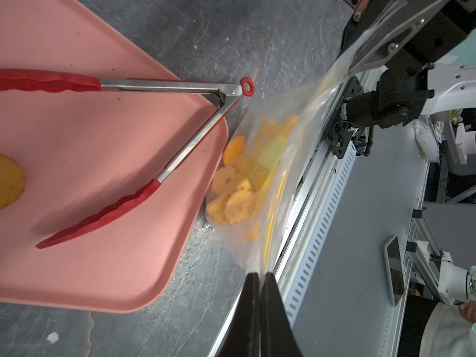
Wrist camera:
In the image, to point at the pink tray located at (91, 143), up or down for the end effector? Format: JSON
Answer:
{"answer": "up"}
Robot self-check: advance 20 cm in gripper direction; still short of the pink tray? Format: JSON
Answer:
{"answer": false}
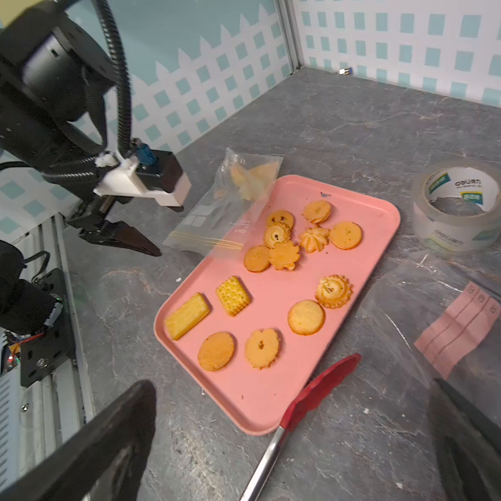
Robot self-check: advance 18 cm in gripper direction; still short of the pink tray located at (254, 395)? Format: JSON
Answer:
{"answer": false}
